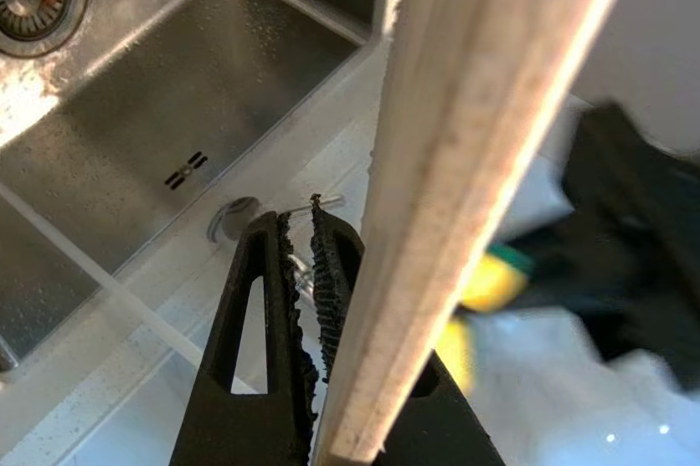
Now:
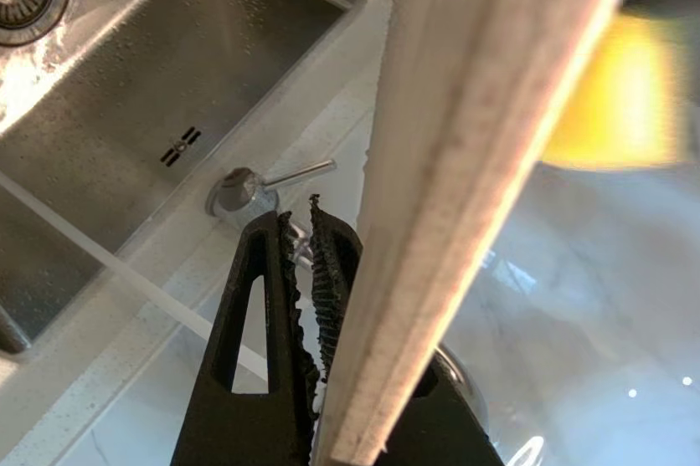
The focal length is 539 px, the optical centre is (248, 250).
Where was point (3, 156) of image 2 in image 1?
[5, 168]
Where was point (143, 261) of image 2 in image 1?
[140, 283]
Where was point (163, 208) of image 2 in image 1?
[165, 232]
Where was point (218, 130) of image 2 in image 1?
[225, 156]
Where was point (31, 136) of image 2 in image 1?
[34, 149]
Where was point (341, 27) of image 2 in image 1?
[353, 62]
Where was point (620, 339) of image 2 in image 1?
[617, 393]
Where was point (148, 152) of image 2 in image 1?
[153, 174]
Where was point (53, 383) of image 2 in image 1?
[37, 404]
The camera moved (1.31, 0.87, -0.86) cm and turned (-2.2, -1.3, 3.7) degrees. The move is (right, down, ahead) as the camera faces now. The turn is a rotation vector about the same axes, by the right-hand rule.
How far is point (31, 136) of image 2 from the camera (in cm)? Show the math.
Same point in image 1: (34, 149)
Lens distortion: small
Corrected for the turn = (34, 149) rotated by (2.2, 1.3, -3.7) degrees = (40, 142)
Disparity in x = 40 - 31 = 9 px, too small to triangulate
Depth by eye: about 57.4 cm
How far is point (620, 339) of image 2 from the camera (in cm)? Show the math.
Same point in image 1: (617, 393)
Lens distortion: too large to triangulate
Depth by eye: about 52.3 cm
